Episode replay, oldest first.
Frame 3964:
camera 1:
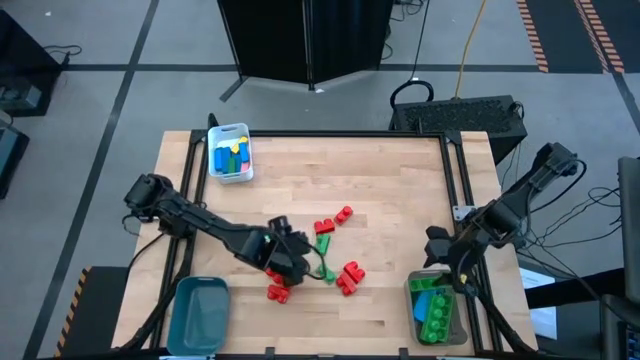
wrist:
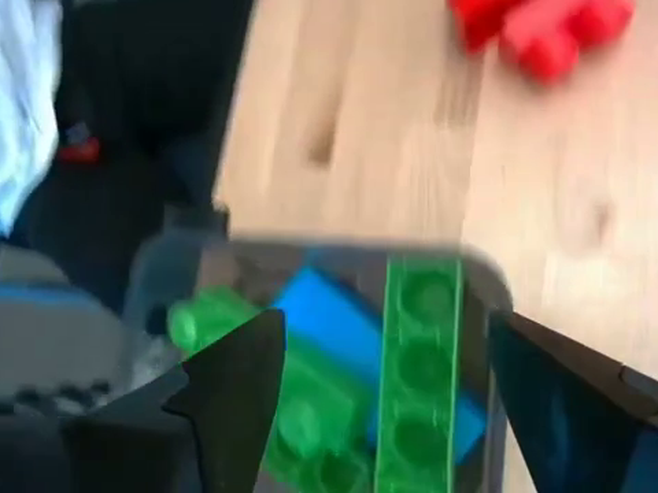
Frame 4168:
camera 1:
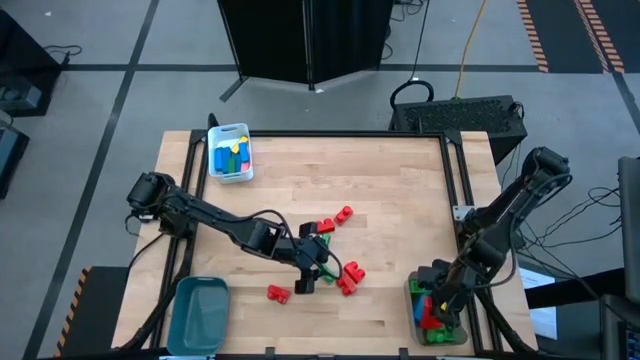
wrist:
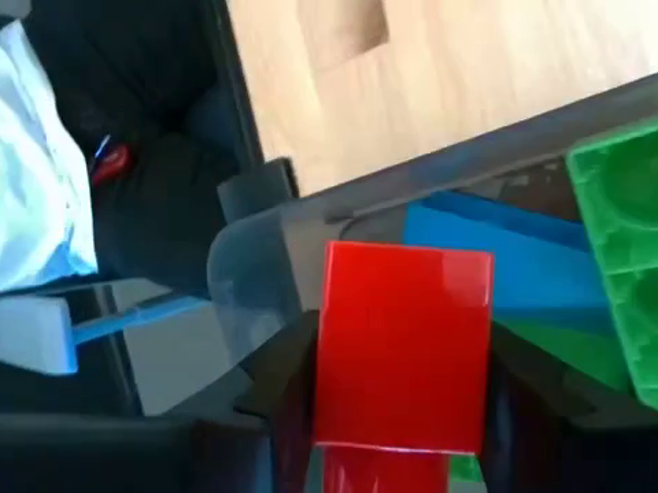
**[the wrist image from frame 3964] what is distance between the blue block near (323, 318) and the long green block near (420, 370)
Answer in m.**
0.070 meters.

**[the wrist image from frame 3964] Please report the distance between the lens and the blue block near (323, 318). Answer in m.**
0.243 meters.

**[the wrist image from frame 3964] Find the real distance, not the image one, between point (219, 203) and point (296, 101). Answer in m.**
0.094 meters.

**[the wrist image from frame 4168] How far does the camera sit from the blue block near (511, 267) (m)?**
0.157 meters.

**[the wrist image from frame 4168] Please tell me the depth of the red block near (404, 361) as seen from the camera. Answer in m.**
0.084 meters.

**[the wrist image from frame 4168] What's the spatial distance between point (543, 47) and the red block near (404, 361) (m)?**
0.152 meters.

